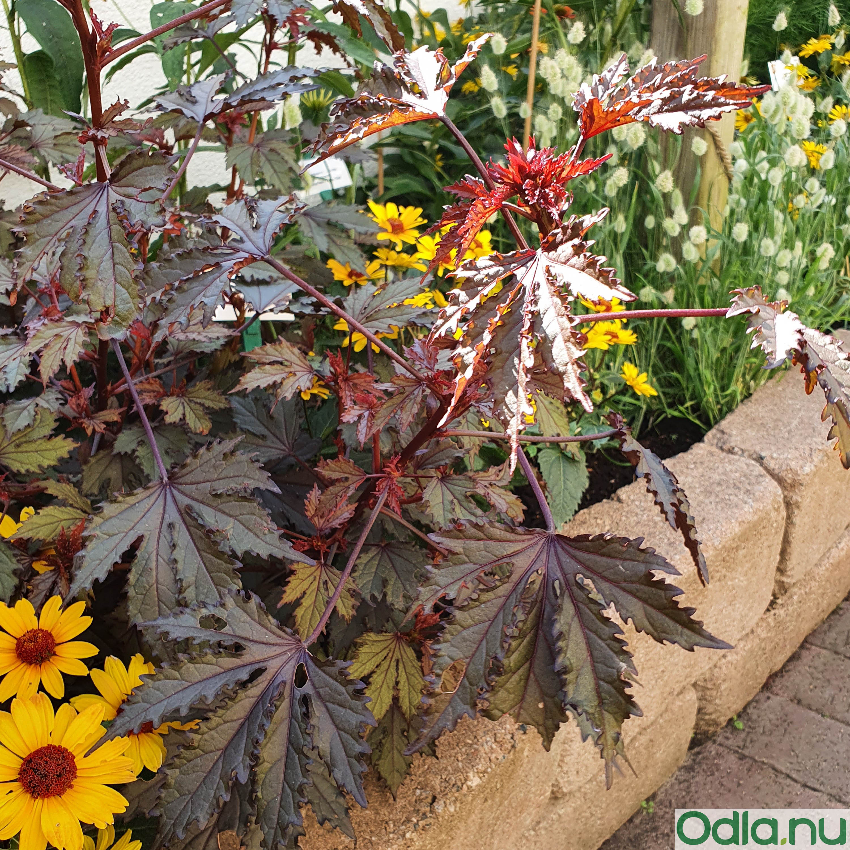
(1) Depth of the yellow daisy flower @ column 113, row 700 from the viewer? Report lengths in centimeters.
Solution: 62.2 centimeters.
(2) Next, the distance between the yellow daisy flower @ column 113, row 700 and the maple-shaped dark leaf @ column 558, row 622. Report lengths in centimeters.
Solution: 23.9 centimeters.
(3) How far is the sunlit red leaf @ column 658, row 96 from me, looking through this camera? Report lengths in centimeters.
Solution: 52.5 centimeters.
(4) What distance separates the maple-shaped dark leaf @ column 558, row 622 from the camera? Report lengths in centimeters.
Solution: 55.0 centimeters.
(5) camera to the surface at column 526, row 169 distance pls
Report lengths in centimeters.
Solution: 52.9 centimeters.
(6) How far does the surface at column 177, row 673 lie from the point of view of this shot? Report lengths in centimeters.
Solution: 56.3 centimeters.
